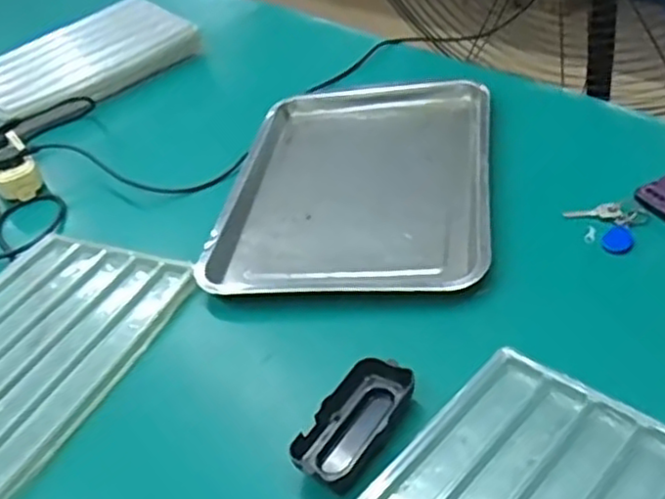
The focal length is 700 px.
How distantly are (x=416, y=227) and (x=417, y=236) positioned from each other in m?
0.01

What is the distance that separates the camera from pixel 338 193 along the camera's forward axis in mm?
783

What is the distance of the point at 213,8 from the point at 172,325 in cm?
78.0

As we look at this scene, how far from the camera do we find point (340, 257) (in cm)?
70.3

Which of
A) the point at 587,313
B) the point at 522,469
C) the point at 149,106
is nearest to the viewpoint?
the point at 522,469

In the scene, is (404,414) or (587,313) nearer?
(404,414)

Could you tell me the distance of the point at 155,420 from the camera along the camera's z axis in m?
0.61

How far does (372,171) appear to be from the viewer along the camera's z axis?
807mm

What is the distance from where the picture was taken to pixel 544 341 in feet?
2.07

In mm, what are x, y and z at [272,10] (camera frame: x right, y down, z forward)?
(-102, -409, 1201)

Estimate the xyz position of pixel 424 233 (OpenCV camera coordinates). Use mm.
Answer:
(94, -16, 705)

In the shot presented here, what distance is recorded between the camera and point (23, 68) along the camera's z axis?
1087 mm

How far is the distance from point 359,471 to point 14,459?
278 mm

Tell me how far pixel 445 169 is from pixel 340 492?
40.3 centimetres

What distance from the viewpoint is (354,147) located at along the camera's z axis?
84.8 cm

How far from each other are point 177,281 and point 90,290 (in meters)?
0.09

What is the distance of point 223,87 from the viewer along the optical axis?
1.16 meters

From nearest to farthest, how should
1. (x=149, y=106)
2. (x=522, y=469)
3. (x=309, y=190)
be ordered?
1. (x=522, y=469)
2. (x=309, y=190)
3. (x=149, y=106)

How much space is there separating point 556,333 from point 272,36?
0.77m

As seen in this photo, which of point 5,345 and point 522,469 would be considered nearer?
point 522,469

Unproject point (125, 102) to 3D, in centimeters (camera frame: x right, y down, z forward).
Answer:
(-31.2, -22.3, 107.4)

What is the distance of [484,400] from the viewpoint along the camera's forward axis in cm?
52.6

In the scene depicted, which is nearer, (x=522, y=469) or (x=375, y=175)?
(x=522, y=469)
